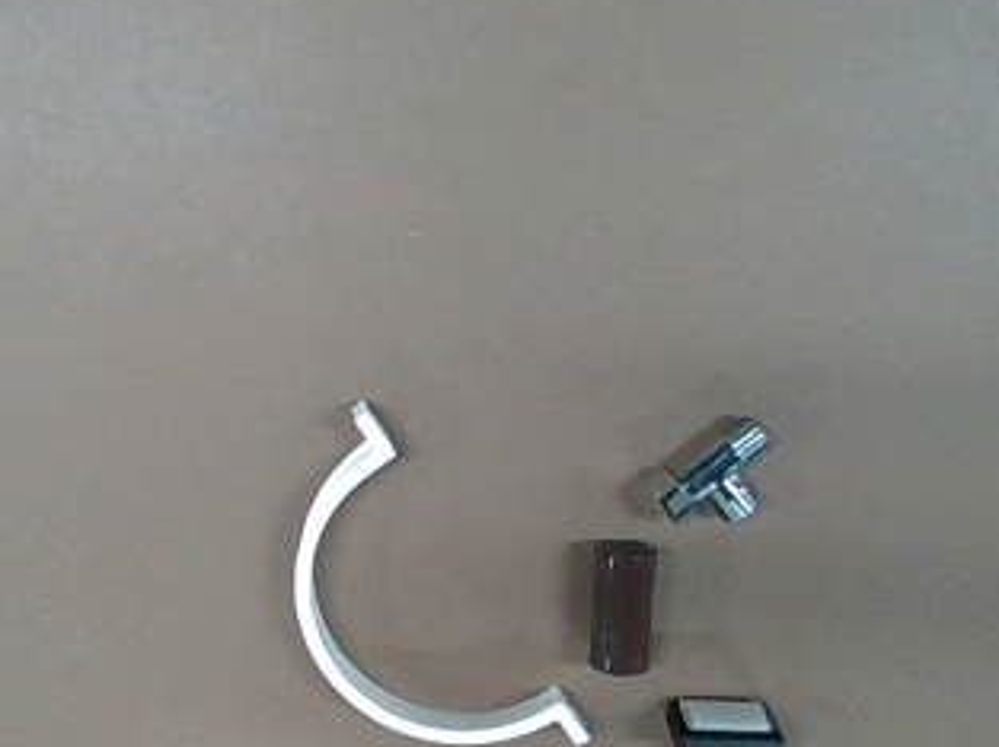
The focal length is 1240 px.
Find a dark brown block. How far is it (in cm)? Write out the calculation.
Pixel: (617, 608)
Endpoints: (620, 675), (626, 541)
Apparent size = √((626 - 620)² + (675 - 541)²) = 134 px
True size ≈ 6.5 cm
Distance from the camera = focal length × true size / apparent size = 1240 × 6.5 / 134 = 60.1 cm
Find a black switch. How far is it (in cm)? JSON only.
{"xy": [722, 745], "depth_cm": 59.3}
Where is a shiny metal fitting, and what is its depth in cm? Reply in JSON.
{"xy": [716, 474], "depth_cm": 57.6}
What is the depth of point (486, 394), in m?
0.594
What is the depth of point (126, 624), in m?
0.631
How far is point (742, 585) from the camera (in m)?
0.608
